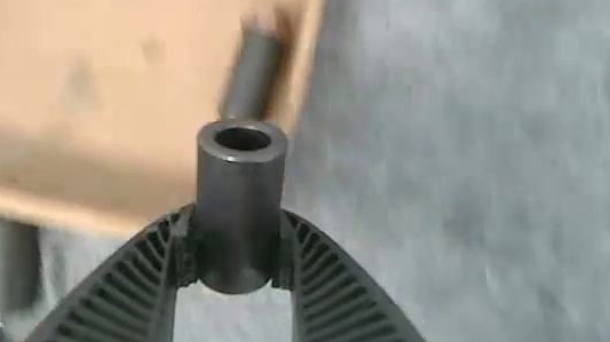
(1) Now find how far the cardboard box at pixel column 65, row 22 is from the dull black metal sleeve at pixel column 240, row 162. Reply in plain English.
Solution: My estimate is 162 mm.
(2) What is the real-world size of the dull black metal sleeve at pixel column 240, row 162 at its longest? Reply in plain English.
Solution: I'd say 39 mm.
(3) Camera-to-dull black metal sleeve at pixel column 240, row 162 range? Reply in plain English.
Solution: Roughly 102 mm from the viewpoint.
(4) The cardboard box at pixel column 65, row 22 is how far from the camera? Reply in plain English.
Solution: The camera is 229 mm from the cardboard box at pixel column 65, row 22.
(5) What would you say the width of the dull black metal sleeve at pixel column 240, row 162 is? Reply in plain English.
Solution: Close to 19 mm.
